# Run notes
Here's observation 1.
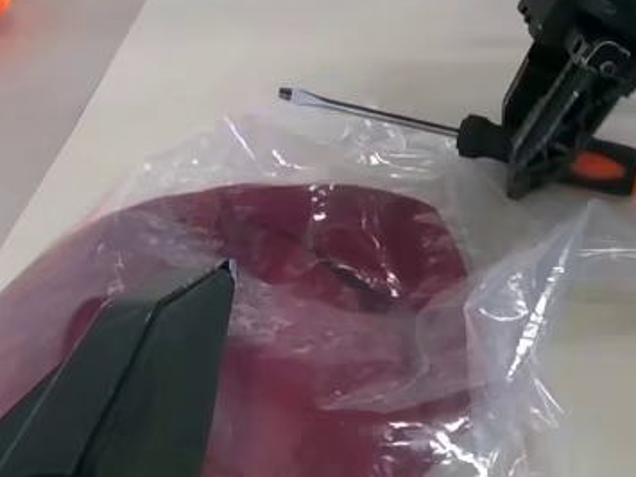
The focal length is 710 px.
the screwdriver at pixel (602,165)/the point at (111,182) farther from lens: point at (111,182)
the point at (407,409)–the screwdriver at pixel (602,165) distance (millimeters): 135
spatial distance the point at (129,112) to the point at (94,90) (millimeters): 34
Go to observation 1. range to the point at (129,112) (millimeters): 379
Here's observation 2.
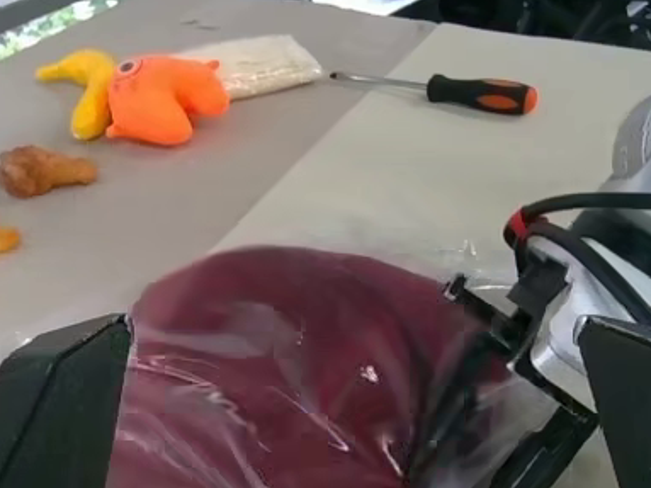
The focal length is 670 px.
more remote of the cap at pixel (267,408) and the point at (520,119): point at (520,119)
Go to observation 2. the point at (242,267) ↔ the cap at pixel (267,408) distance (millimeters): 76
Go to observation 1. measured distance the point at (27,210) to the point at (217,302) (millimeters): 277
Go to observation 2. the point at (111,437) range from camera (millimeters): 88
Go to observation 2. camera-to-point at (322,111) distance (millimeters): 539
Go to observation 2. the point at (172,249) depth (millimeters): 396
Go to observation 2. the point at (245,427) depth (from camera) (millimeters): 231
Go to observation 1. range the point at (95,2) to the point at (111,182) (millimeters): 173
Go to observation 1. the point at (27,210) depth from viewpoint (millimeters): 343
